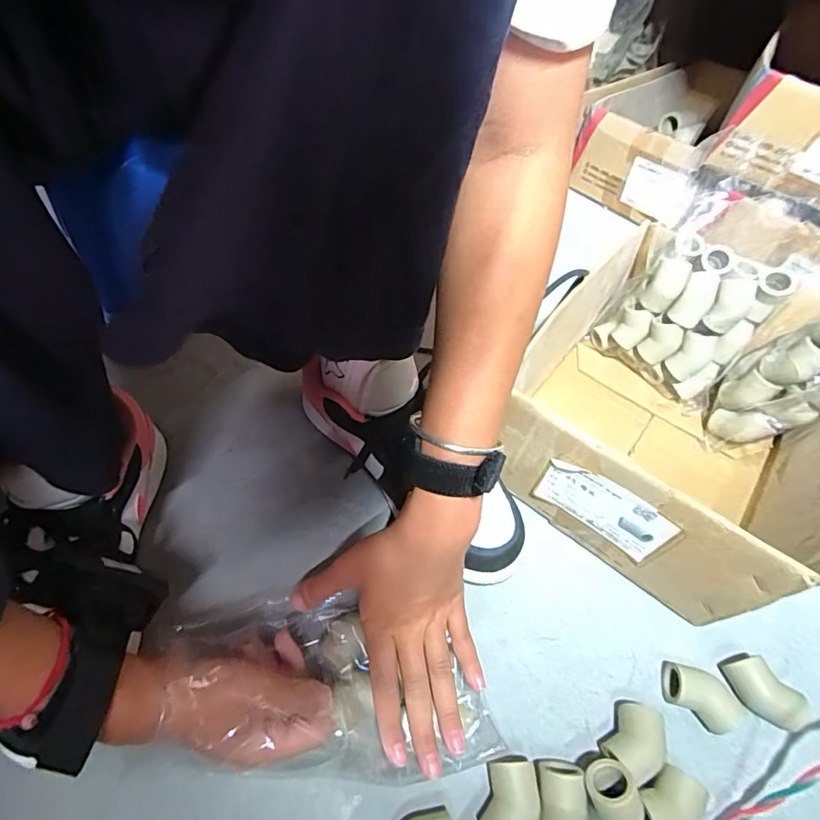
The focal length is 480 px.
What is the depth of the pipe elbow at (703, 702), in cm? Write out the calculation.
Edge pixels: (661, 667), (741, 724)
Physical span ~ 7.0 cm
Apparent span = sqrt((741 - 661)**2 + (724 - 667)**2) = 98 px
Depth = focal length * physical span / apparent span = 480 * 7.0 / 98 = 34.3 cm
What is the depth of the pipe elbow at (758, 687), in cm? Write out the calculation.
Edge pixels: (727, 657), (802, 727)
Physical span ~ 7.4 cm
Apparent span = sqrt((802 - 727)**2 + (727 - 657)**2) = 103 px
Depth = focal length * physical span / apparent span = 480 * 7.4 / 103 = 34.5 cm
